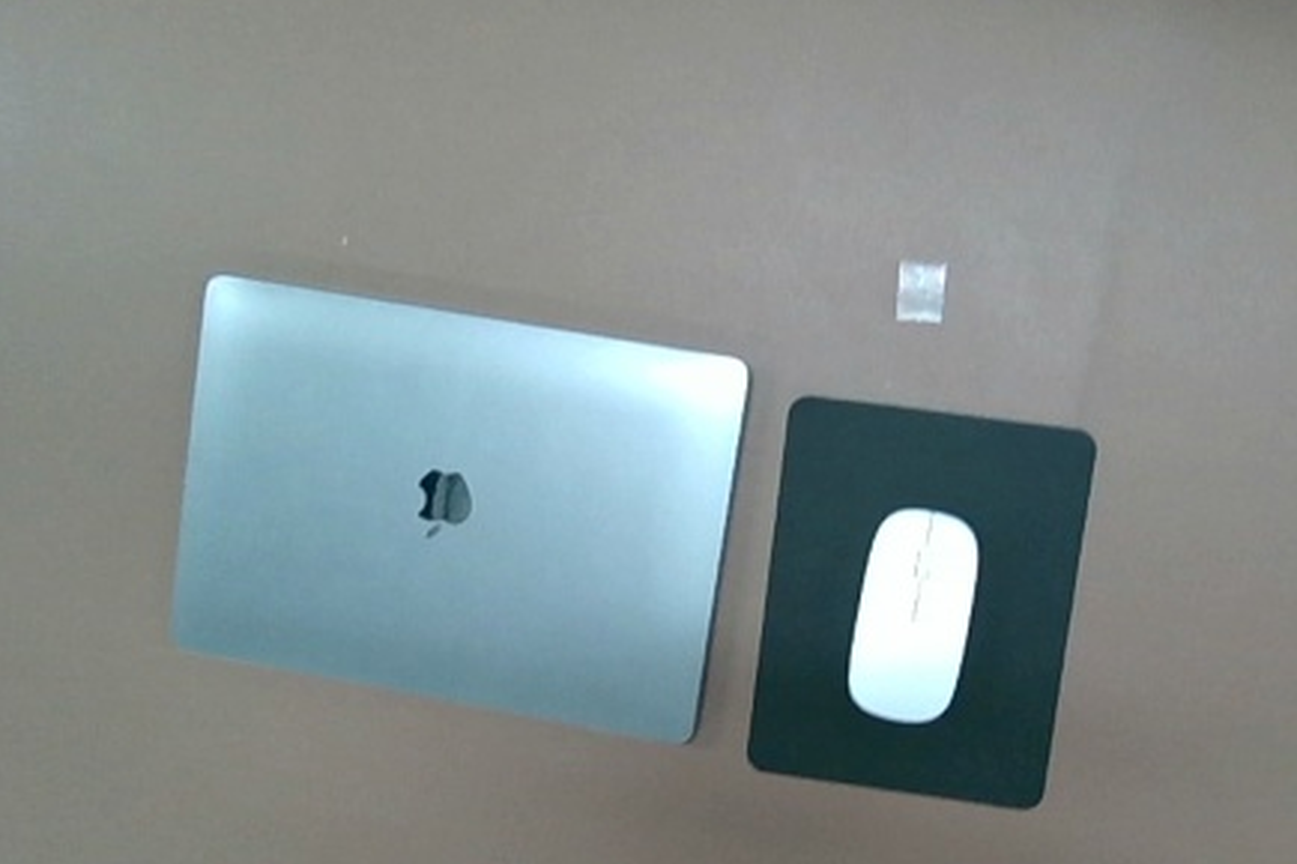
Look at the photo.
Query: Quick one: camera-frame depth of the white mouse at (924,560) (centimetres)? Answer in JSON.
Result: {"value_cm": 61.7}
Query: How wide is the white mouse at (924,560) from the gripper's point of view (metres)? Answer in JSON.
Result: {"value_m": 0.059}
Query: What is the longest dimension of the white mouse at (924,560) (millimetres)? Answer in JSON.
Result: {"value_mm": 115}
